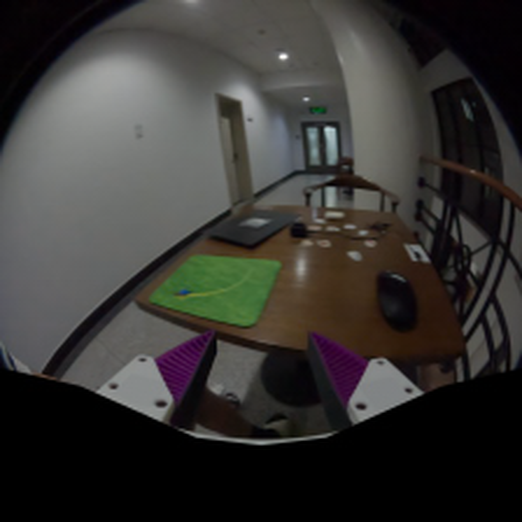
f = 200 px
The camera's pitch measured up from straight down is 59°.
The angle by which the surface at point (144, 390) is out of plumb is 62°.
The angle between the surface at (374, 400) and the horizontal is 27°.
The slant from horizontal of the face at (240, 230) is 1°.
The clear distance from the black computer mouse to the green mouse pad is 199 millimeters.
